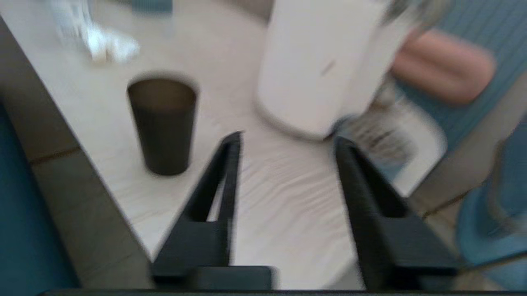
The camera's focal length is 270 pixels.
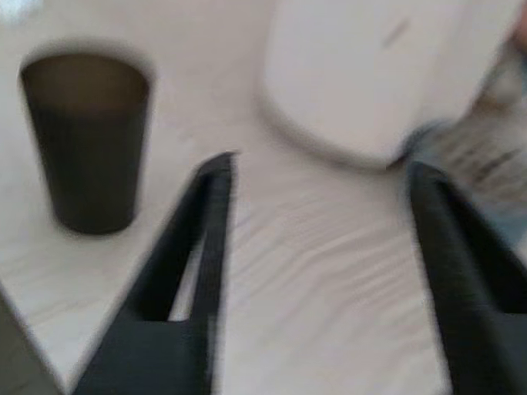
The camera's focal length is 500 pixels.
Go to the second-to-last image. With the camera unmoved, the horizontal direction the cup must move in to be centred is right.
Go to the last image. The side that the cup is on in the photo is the left.
